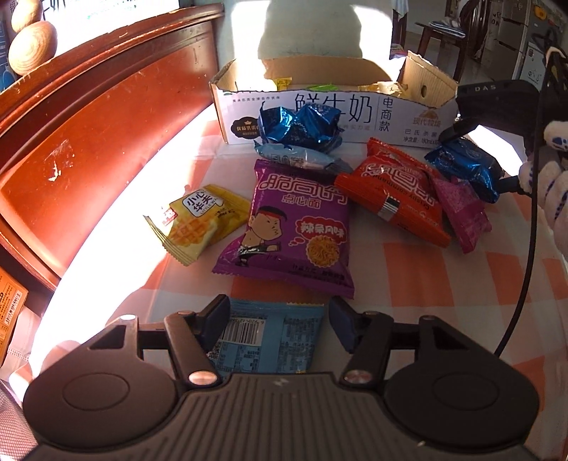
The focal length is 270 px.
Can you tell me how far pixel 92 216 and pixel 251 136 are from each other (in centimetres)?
19.9

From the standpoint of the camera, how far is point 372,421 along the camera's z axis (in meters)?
0.042

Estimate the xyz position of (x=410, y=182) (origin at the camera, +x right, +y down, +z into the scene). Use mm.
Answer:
(98, -42, 179)

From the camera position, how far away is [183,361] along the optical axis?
0.218 ft

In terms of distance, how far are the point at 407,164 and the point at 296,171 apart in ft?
0.321

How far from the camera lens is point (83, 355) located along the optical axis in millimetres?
56

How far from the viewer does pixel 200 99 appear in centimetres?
38.4

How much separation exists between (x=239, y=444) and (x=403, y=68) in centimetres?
49.8

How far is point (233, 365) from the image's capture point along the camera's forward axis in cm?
14.3

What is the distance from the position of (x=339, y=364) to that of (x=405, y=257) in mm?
100

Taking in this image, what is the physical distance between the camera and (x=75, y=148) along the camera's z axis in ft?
0.598

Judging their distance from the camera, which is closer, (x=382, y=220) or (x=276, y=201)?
(x=276, y=201)

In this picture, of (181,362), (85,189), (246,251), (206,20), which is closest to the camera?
(181,362)

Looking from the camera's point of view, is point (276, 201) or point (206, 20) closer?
point (276, 201)

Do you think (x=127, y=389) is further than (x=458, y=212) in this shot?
No

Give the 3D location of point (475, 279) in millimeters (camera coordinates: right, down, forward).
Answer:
(166, 34, 178)

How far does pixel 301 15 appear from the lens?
32.0 centimetres

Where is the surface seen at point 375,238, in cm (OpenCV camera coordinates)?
(7.6, -0.1, 20.3)

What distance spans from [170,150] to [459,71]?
214.2 centimetres

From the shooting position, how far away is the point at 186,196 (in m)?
0.216

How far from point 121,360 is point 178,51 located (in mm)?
387

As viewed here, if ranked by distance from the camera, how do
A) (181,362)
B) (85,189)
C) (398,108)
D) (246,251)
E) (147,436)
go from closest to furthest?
(147,436)
(181,362)
(246,251)
(85,189)
(398,108)

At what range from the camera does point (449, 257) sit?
0.625ft
